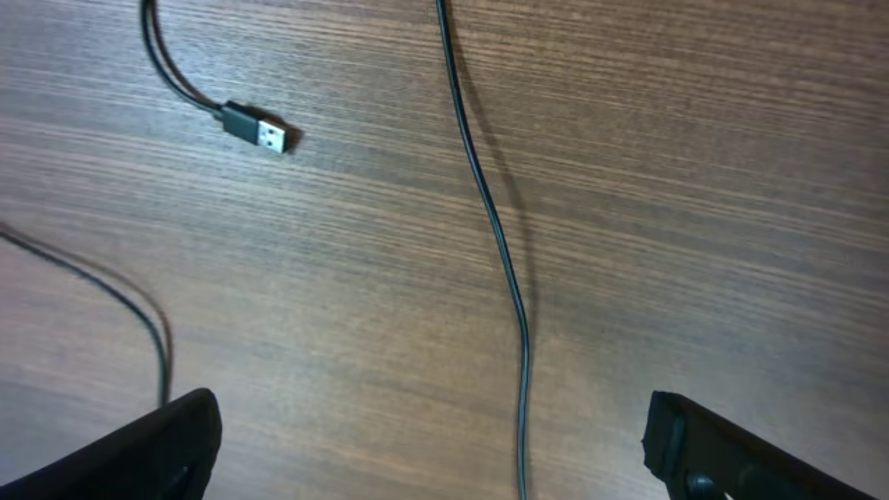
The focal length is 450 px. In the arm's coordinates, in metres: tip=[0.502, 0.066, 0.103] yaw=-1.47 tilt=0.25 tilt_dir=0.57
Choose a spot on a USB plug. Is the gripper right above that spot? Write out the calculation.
USB plug: at (247, 124)
Where the gripper would land: (470, 276)
Gap right in the image ≈ -0.099 m
Gap up in the image ≈ 0.067 m
Image right, in the arm's axes = (cos(yaw), sin(yaw)) = (cos(-1.47), sin(-1.47)) = (0.101, -0.995)
Image up, in the arm's axes = (-sin(yaw), cos(yaw)) = (0.995, 0.101)
Move = gap right × image right + gap up × image up = -0.099 × (0.101, -0.995) + 0.067 × (0.995, 0.101) = (0.057, 0.105) m
Target = tip + move = (0.502, 0.066) + (0.057, 0.105) = (0.559, 0.171) m
Length of the move = √(0.057² + 0.105²) = 0.119 m
Lined up (within 0.02 m)? 0.119 ≥ 0.02, so no
